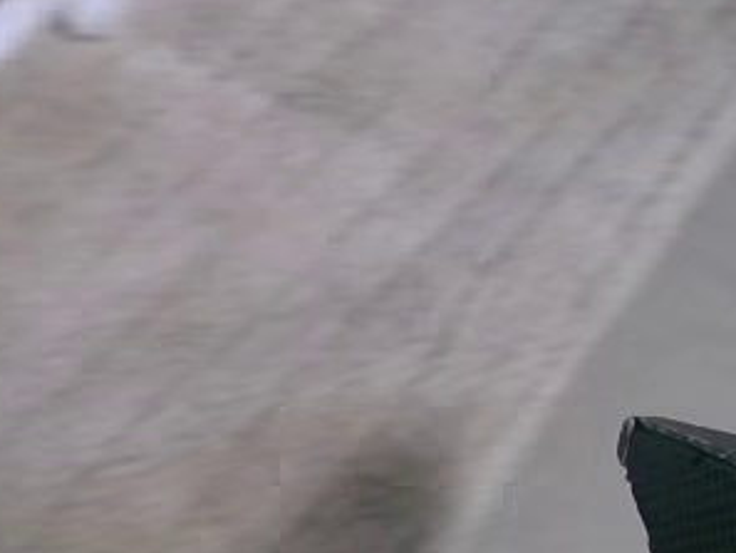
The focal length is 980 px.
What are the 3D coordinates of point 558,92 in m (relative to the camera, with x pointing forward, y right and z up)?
(0.196, 0.035, 0.034)

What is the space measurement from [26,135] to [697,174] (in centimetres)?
12.2

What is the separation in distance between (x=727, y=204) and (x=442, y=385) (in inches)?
3.08

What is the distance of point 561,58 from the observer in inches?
7.98

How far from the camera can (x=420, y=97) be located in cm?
18.3

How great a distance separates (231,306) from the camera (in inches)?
5.60

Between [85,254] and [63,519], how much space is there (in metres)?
0.042

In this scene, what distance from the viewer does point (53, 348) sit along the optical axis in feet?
0.424

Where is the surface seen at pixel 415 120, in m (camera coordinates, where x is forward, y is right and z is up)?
(0.179, 0.008, 0.027)

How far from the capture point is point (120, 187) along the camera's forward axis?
0.492 feet

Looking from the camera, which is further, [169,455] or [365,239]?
[365,239]

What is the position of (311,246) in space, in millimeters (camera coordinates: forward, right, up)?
(154, -9, 4)

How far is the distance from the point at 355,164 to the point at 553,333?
0.042m

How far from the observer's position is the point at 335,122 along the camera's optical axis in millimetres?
172

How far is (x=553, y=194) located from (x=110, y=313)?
8.2 centimetres

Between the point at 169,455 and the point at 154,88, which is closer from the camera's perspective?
the point at 169,455

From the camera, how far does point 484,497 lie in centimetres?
13.5

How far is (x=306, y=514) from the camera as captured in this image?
0.413 ft

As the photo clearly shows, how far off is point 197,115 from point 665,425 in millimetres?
94

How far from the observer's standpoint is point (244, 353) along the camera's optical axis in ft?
0.453

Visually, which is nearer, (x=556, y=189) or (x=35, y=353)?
(x=35, y=353)
